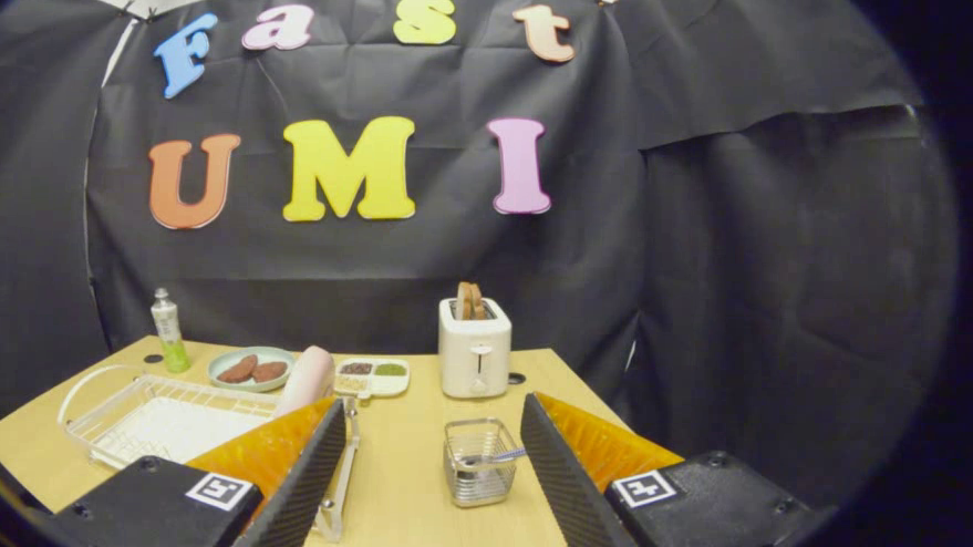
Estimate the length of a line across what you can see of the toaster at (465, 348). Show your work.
Real size ≈ 12.5 cm
Opposite edges: (438, 348), (509, 348)
Size in the image = 509 − 438 = 71 px
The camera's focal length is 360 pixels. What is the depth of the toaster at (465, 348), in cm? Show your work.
Depth = focal length × real size / size in the image = 360 × 12.5 / 71 = 63.4 cm
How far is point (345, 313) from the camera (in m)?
0.91
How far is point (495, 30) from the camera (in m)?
0.87
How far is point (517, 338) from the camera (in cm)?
98.9
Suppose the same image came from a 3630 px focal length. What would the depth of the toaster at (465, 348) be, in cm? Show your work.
Depth = focal length × real size / size in the image = 3630 × 12.5 / 71 = 639.1 cm
